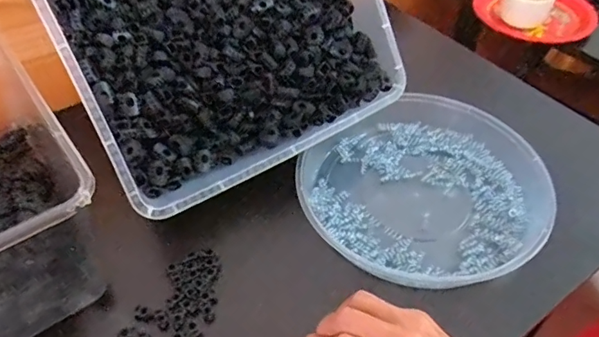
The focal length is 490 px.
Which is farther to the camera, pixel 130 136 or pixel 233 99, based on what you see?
pixel 233 99

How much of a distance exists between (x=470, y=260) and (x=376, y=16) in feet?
0.827

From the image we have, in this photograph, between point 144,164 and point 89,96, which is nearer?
point 89,96

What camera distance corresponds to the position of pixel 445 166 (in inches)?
20.18

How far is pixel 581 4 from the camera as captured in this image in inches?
29.14

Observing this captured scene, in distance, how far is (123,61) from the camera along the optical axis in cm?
43.3

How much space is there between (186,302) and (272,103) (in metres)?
0.199

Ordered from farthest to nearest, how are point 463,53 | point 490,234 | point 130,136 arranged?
point 463,53, point 490,234, point 130,136

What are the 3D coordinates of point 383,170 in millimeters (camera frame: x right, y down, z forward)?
(88, 2, 510)

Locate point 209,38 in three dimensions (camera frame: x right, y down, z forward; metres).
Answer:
(-0.087, -0.125, 0.468)

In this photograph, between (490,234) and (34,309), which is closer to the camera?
(34,309)

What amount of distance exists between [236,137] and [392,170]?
0.167m

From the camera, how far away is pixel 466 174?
1.654 feet

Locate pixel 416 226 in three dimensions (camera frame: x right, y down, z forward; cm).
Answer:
(11.1, 5.5, 46.3)

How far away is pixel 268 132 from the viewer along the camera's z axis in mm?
465

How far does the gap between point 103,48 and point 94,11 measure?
0.042 m

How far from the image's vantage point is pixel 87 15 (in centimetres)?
44.3

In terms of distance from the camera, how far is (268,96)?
0.472 m

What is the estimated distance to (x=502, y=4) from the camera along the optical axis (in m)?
0.719

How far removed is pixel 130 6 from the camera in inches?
18.66

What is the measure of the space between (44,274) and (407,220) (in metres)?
0.318

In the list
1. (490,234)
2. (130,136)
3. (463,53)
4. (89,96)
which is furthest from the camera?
(463,53)

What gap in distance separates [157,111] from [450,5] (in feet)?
1.841
